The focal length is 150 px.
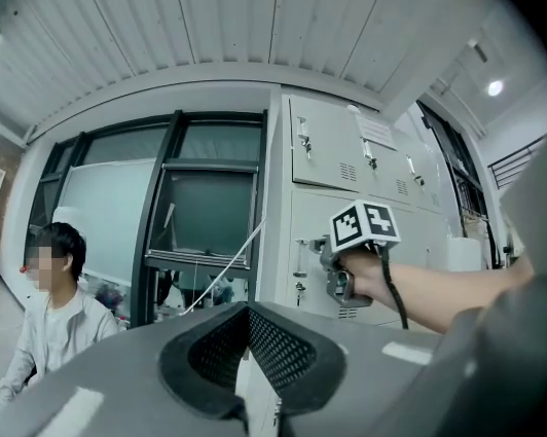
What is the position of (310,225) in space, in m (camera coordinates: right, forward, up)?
(0.111, 0.471, -0.021)

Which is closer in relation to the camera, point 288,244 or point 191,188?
point 288,244

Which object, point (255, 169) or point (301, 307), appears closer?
point (301, 307)

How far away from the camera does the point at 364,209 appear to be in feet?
0.765

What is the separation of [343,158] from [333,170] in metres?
0.081

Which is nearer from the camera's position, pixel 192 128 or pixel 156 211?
pixel 156 211

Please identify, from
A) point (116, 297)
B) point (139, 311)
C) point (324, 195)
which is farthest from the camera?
point (116, 297)

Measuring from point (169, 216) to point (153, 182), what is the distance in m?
0.336

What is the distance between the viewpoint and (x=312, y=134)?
0.547m

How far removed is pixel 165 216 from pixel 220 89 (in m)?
1.303

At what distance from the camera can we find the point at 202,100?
1.253 metres

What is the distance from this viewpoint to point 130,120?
124.5 centimetres

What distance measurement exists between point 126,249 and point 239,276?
1059 mm

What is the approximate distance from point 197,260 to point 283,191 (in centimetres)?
90.1

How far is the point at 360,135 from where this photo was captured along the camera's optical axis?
61.2 centimetres

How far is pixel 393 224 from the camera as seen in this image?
233 millimetres

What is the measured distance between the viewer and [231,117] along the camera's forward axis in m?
1.478

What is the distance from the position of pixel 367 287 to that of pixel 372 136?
693 millimetres

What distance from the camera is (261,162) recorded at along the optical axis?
128.2 cm

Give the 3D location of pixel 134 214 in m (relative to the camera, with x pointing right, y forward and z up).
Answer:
(-1.263, 1.086, 0.060)

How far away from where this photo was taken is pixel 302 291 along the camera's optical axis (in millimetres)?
417

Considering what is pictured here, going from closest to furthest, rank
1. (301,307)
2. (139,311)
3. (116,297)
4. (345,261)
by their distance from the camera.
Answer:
(345,261)
(301,307)
(139,311)
(116,297)

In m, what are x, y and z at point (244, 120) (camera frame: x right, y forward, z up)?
(-0.289, 1.524, 1.067)
